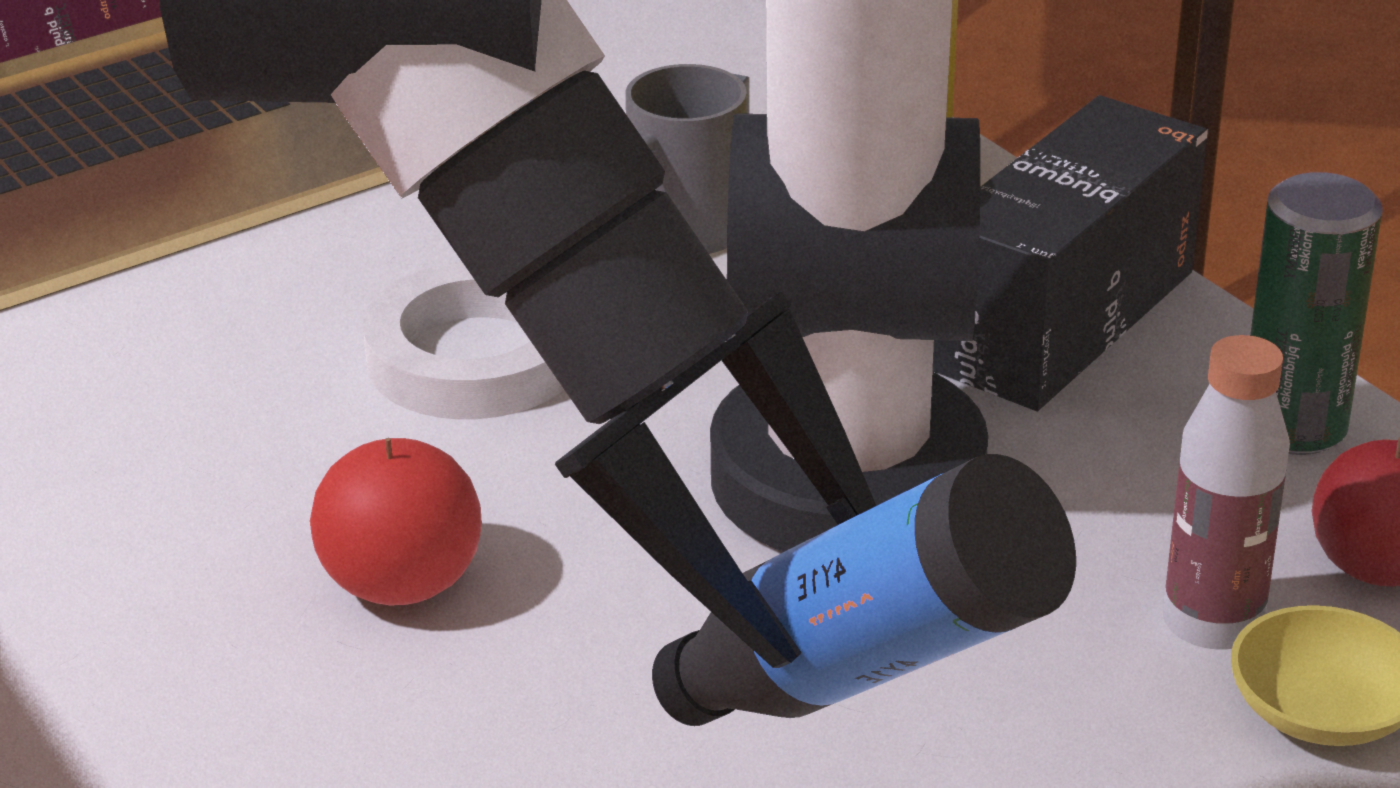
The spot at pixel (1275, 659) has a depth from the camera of 115 cm.
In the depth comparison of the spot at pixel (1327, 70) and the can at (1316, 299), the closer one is the can at (1316, 299).
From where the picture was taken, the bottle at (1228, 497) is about 112 cm away.
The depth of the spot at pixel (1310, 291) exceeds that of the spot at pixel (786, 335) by 38 cm.
